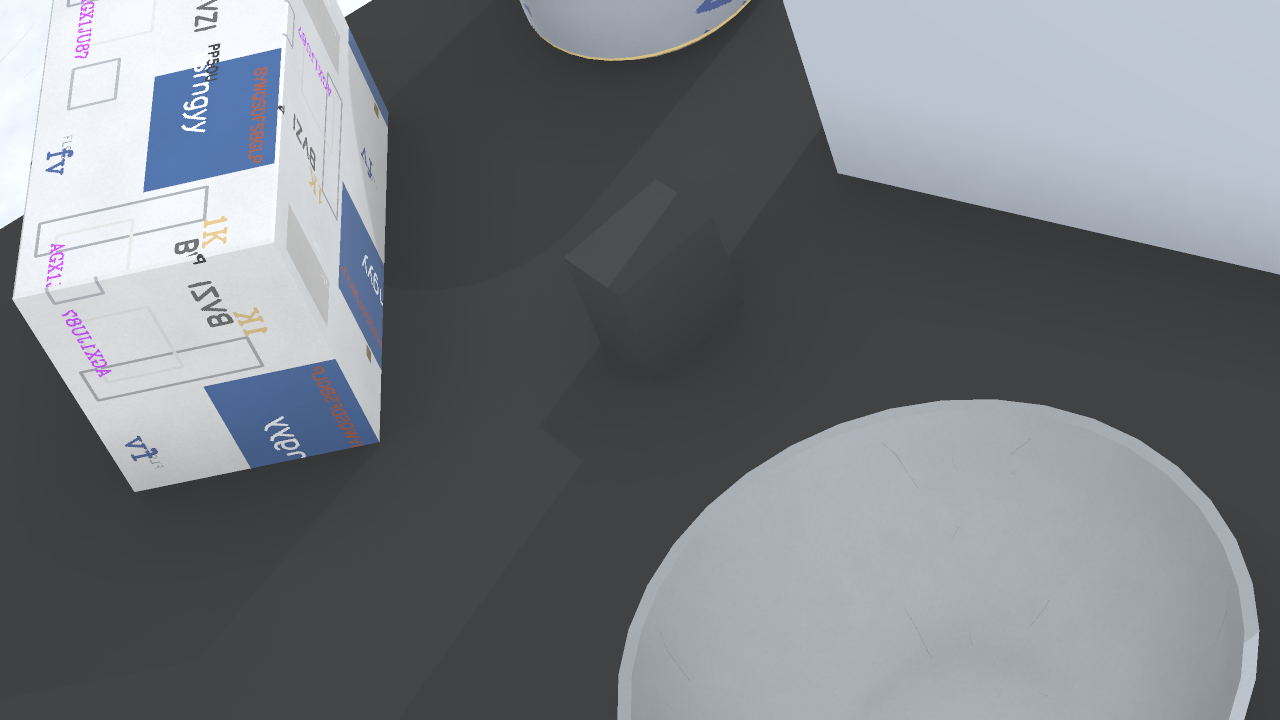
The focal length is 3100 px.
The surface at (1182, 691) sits 26.0 inches from the camera.
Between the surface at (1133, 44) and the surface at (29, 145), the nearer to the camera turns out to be the surface at (1133, 44).
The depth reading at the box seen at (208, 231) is 29.1 inches.
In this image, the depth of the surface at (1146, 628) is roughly 26.6 inches.
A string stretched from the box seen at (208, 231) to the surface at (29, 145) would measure 49.0 inches.
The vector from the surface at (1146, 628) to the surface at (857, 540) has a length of 2.7 inches.
